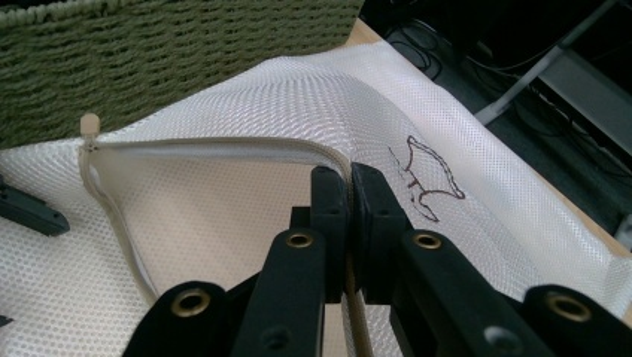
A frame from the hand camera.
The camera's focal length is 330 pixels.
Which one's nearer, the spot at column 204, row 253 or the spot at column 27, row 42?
The spot at column 27, row 42, by the look of it.
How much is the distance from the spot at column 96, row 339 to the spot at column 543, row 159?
1809 millimeters
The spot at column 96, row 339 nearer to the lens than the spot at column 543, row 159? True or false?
true
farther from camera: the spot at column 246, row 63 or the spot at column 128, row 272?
The spot at column 246, row 63, by depth.
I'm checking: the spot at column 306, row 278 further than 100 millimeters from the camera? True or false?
false
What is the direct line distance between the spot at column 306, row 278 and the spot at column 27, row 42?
It comes to 221 millimeters.
